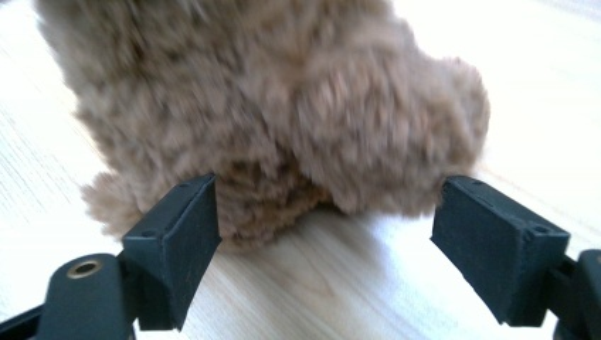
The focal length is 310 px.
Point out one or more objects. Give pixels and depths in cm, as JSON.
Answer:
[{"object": "brown teddy bear", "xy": [277, 106], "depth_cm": 9.1}]

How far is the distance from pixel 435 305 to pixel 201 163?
0.449 ft

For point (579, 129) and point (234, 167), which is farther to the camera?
point (579, 129)

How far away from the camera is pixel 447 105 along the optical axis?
8.9 centimetres

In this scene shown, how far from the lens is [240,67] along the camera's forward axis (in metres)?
0.090

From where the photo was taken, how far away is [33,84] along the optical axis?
247 millimetres

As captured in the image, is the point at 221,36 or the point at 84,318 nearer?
the point at 84,318

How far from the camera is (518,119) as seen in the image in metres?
0.234

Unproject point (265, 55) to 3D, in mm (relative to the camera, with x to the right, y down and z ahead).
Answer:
(-10, -33, 88)

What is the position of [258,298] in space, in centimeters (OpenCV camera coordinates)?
(-2.1, 6.6, 15.7)

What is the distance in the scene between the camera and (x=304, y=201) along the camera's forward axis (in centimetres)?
15.6

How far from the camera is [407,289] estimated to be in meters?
0.162

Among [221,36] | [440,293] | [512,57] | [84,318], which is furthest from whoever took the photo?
[512,57]

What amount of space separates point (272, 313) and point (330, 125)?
10.9 centimetres

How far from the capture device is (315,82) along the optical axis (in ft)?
0.286

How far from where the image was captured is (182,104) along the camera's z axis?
0.093 m

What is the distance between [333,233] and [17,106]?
253 millimetres

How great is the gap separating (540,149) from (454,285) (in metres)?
0.128
